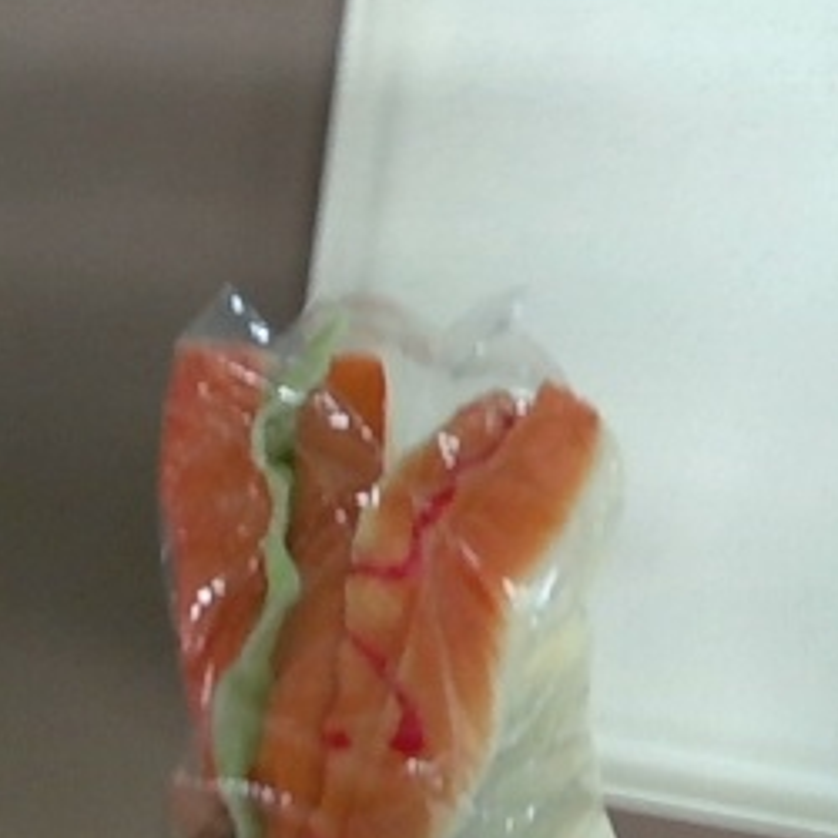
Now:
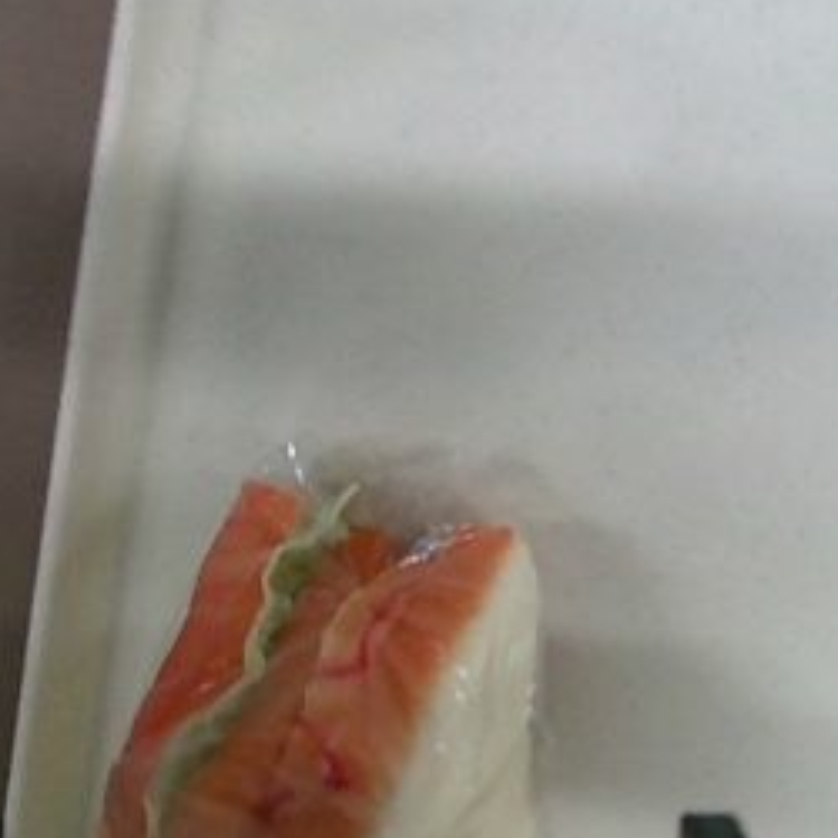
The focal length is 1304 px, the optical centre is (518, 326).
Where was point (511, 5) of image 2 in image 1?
out of view
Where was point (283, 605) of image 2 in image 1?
moved
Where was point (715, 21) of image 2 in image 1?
out of view
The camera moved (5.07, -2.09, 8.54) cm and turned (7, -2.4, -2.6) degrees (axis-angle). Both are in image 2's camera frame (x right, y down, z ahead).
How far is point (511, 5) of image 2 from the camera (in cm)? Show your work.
In image 1: out of view, so can't triangulate
Estimated depth: about 22.1 cm
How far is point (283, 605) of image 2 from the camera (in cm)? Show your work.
In image 1: it moved, so can't triangulate
Estimated depth: about 20.4 cm
